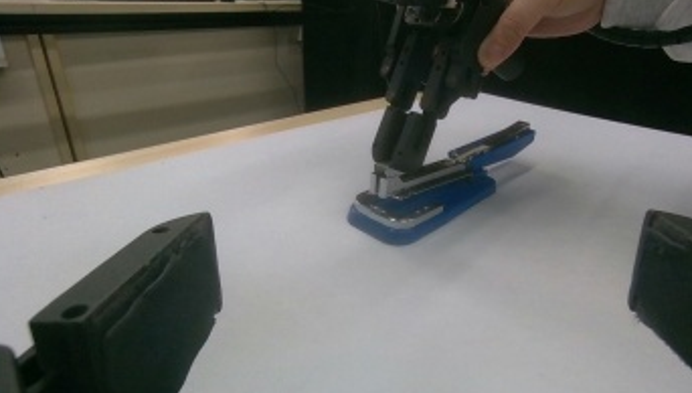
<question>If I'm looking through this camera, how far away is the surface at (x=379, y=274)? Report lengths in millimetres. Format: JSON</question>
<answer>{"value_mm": 260}</answer>
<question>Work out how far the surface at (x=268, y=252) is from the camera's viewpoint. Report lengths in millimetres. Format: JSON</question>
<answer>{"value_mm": 280}</answer>
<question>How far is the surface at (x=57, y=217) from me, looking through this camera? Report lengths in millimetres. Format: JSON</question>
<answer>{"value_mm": 313}</answer>
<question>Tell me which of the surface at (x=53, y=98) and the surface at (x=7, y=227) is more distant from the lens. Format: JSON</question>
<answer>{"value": "surface at (x=53, y=98)"}</answer>
